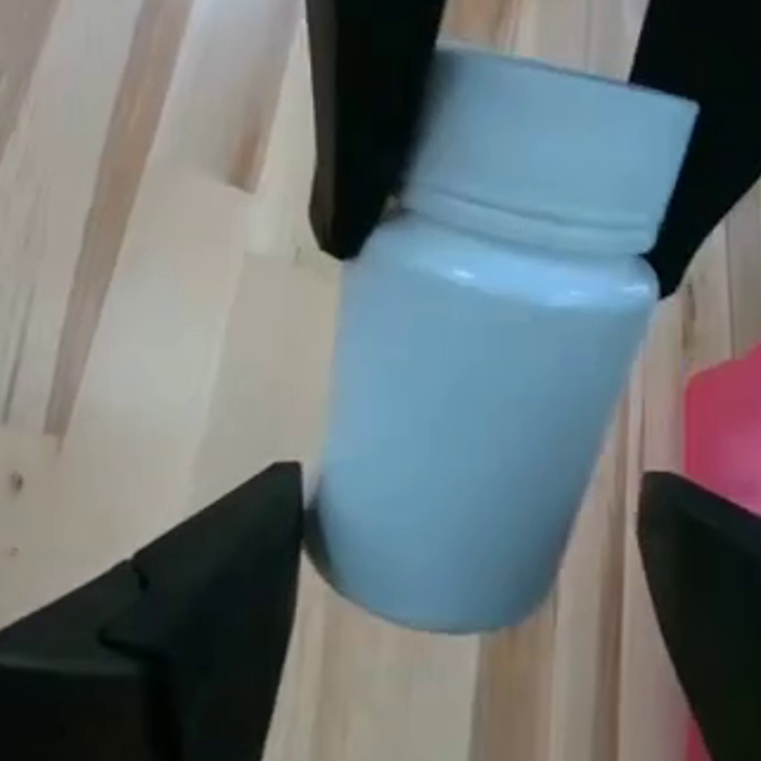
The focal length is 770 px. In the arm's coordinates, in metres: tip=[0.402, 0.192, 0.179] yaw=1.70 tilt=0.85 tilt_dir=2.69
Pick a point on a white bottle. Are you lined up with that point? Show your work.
White bottle: pixel (496, 283)
Where the gripper would land, going straight down: (487, 512)
Gap right in the image: about -0.020 m
Gap up in the image: about 0.019 m
Image right, in the arm's axes = (cos(yaw), sin(yaw)) = (cos(1.70), sin(1.70)) = (-0.129, 0.992)
Image up, in the arm's axes = (-sin(yaw), cos(yaw)) = (-0.992, -0.129)
Move = gap right * image right + gap up * image up = -0.020 * (-0.129, 0.992) + 0.019 * (-0.992, -0.129) = (-0.016, -0.022) m
Target = tip + move = (0.402, 0.192) + (-0.016, -0.022) = (0.386, 0.170) m
Length of the move = sqrt((-0.016)^2 + (-0.022)^2) = 0.027 m
Lined up (within 0.02 m)? 0.027 >= 0.02, so no
